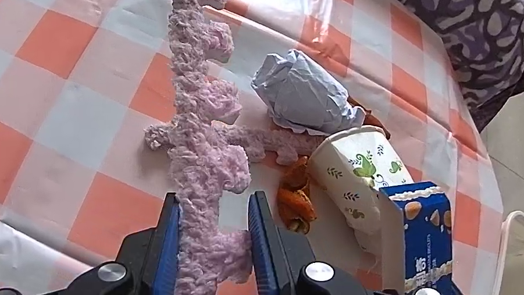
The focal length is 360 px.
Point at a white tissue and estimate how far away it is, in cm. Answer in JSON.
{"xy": [302, 95], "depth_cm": 27.1}
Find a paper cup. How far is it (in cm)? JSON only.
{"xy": [353, 163], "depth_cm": 25.2}
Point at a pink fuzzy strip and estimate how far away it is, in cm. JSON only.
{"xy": [208, 166], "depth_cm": 12.1}
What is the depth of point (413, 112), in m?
0.340
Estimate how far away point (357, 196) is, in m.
0.244
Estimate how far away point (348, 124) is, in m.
0.273
